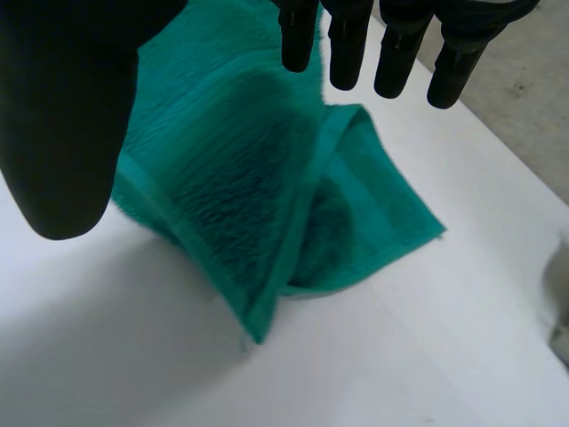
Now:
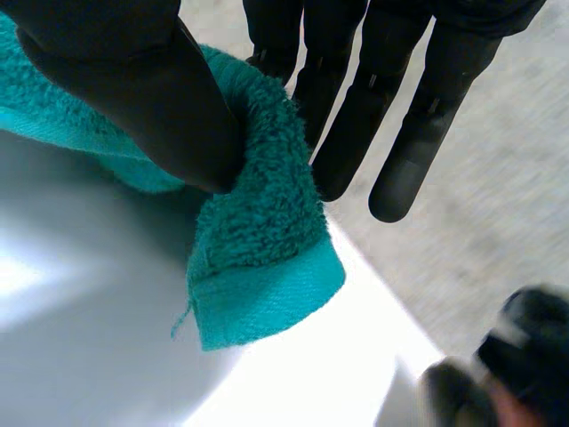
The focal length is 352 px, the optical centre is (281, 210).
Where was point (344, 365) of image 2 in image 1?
[515, 228]
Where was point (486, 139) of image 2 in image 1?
out of view
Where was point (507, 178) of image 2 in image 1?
out of view
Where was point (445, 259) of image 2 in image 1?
out of view
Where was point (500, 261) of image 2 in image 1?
out of view
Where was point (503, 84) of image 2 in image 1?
out of view
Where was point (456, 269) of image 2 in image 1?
out of view
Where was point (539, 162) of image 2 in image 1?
out of view
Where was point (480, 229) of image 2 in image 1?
out of view
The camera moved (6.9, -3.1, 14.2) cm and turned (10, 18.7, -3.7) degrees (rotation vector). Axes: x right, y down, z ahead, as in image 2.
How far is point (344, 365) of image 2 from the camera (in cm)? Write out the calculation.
Same point in image 1: (515, 228)
Lens distortion: small
Without the rotation = (515, 228) rotated by (-10, -18.7, 3.7) degrees = (375, 294)
Disparity in y = 294 - 365 = -71 px
Pixels from centre = 294 - 210 = 84 px
Depth = (focal length * move down - pixels from centre * move ahead) / disparity = (352 * (-3.1) - 84 * 14.2) / (-71) = (-1091.2 - 1192.8) / (-71) = -2284 / (-71) = 32.2 cm
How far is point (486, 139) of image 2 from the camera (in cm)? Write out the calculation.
Same point in image 1: out of view, so can't triangulate
Depth by eye ~ 48.9 cm
